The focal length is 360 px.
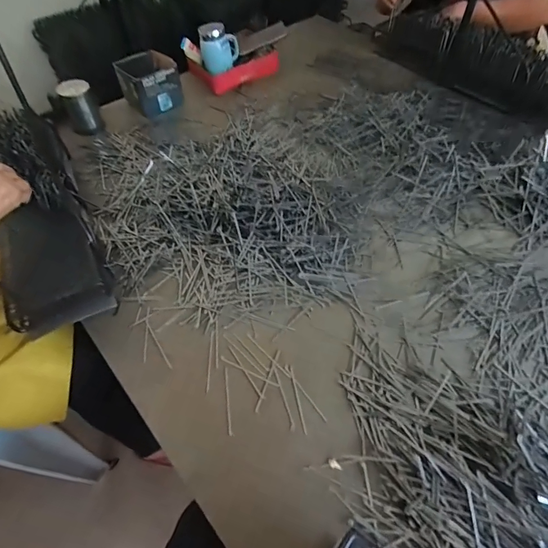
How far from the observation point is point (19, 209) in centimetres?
62.1

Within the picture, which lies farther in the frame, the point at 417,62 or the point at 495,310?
the point at 417,62

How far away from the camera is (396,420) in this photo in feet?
1.757

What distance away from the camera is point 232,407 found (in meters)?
0.561

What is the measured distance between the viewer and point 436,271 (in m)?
0.707

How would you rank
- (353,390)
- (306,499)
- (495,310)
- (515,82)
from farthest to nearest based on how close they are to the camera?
(515,82), (495,310), (353,390), (306,499)

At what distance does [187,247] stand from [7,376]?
40.7cm

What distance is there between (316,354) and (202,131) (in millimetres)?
759

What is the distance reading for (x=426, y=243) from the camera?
75.8 centimetres

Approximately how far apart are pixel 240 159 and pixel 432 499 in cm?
74.7

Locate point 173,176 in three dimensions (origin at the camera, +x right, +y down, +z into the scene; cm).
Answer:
(-22.6, -21.7, 81.2)

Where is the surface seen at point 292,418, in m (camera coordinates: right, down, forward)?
(0.029, 0.219, 0.552)

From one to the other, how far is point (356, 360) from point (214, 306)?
27.0 cm

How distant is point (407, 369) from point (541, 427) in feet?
0.628

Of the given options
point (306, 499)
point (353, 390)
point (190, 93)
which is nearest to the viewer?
point (306, 499)

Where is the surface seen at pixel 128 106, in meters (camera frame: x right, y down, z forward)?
(-0.437, -0.503, 1.093)

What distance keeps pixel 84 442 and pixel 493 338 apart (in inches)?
37.36

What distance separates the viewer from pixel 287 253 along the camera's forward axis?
702mm

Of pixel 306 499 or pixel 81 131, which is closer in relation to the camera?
pixel 306 499

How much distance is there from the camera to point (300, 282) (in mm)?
698

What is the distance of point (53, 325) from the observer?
612mm

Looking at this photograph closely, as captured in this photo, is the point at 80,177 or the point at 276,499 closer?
the point at 276,499

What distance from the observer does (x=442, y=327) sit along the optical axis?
0.632 m
